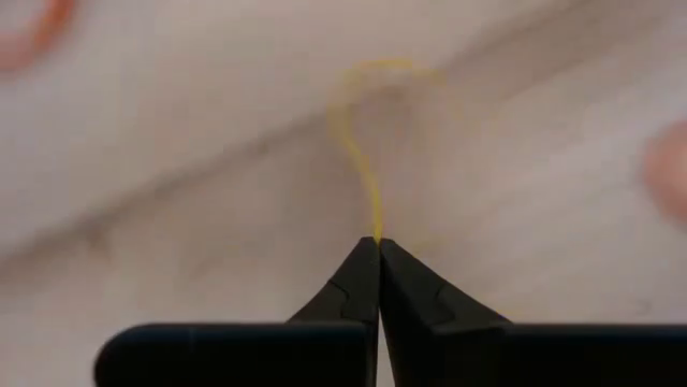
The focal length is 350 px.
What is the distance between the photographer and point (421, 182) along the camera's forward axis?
121 mm

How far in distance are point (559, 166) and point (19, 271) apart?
0.616 ft

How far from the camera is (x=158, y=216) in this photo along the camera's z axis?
11.5 centimetres

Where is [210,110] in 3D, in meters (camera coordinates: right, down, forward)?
(-0.045, -0.029, 0.115)

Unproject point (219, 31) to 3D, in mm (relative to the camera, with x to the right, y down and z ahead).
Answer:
(-42, -54, 114)

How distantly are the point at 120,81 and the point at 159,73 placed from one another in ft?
0.042

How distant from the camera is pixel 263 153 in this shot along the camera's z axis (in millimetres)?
117

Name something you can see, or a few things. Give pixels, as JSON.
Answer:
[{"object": "thin yellow rubber band", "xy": [360, 141]}]

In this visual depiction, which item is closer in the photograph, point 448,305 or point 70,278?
point 448,305

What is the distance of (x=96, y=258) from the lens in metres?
0.115

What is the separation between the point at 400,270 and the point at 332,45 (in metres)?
0.079

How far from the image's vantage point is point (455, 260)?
0.123m

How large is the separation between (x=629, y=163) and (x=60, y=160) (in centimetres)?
19.7

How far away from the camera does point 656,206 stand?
0.127 m

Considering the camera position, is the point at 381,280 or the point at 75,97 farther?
the point at 75,97

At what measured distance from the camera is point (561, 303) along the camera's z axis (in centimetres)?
12.6

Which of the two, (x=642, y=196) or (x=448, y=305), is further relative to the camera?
(x=642, y=196)

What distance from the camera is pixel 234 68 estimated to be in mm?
115
